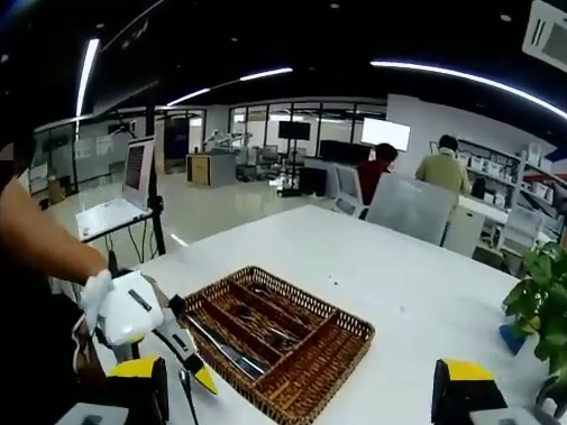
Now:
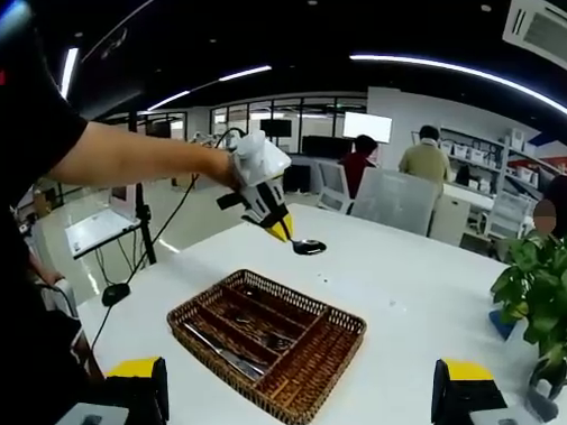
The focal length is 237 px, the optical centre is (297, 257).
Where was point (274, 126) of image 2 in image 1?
[293, 128]
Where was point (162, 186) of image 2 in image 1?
[177, 181]
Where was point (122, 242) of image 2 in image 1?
[133, 231]
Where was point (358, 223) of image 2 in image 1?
[372, 229]
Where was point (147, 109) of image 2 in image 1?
[166, 104]
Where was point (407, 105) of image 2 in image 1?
[425, 115]
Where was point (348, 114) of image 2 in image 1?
[367, 121]
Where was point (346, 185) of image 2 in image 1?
[359, 189]
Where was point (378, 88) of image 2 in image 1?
[398, 95]
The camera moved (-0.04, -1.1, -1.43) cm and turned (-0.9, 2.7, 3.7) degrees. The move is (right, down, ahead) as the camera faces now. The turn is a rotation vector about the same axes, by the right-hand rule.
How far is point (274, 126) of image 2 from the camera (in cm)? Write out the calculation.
Same point in image 1: (293, 128)
Lens distortion: too large to triangulate
Estimated depth: about 400.4 cm
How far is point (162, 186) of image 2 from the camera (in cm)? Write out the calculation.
Same point in image 1: (177, 181)
Lens distortion: too large to triangulate
Estimated depth: about 553.0 cm
